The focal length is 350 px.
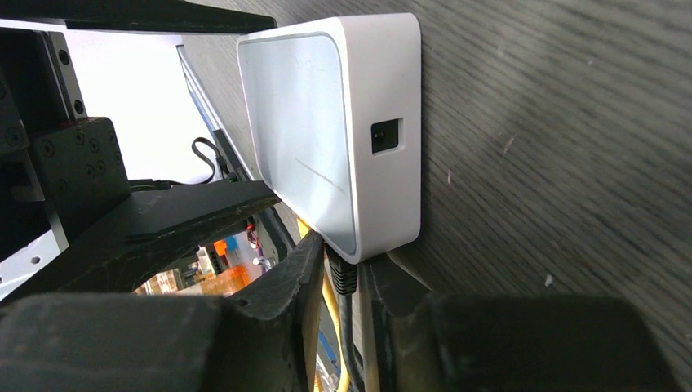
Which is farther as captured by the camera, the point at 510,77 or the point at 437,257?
the point at 437,257

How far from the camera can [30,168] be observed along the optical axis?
122 millimetres

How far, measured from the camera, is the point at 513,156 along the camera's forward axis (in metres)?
0.08

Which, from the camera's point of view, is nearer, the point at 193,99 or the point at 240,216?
the point at 240,216

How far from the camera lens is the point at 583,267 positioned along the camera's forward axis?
0.07 meters

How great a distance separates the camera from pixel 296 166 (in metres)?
0.13

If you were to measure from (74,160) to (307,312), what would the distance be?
0.13 meters

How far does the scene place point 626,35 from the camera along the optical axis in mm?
52

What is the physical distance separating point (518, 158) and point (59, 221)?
0.510 feet

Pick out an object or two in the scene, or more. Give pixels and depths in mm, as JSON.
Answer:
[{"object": "black plug", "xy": [343, 282], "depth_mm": 133}]

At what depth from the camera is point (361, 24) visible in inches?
3.05

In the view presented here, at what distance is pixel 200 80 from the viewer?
17.60 inches

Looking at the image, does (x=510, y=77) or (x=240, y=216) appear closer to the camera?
(x=510, y=77)

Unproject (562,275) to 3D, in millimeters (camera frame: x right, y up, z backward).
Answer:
(46, -17, -75)

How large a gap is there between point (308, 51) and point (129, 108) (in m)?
0.59

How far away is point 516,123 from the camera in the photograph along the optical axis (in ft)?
0.24

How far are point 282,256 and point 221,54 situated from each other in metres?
0.18

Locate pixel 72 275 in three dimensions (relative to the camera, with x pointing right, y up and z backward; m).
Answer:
(-0.089, -0.025, -0.112)
